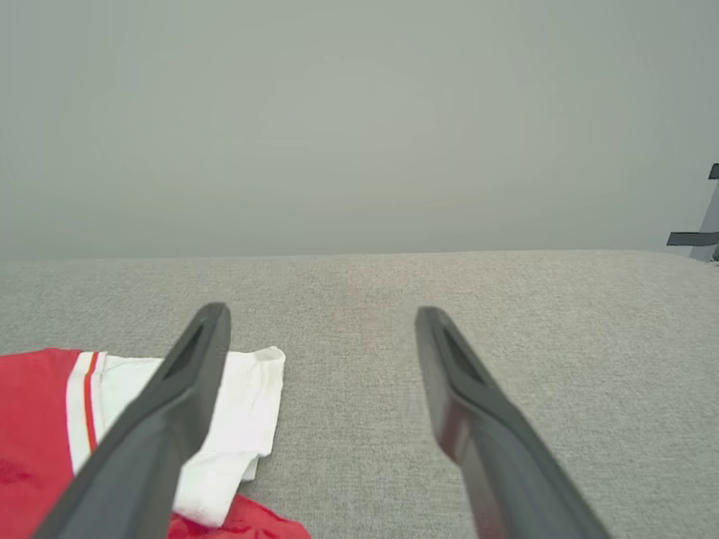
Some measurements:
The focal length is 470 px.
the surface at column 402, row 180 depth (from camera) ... 0.63 meters.
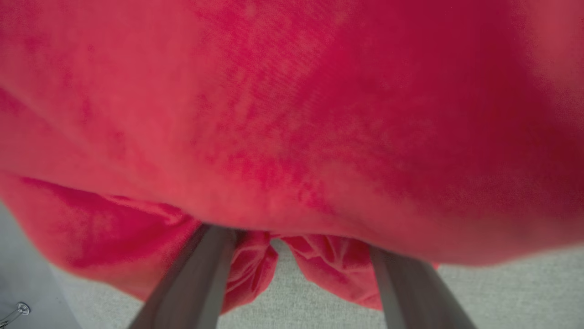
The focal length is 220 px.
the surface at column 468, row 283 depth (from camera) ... 0.10 meters.
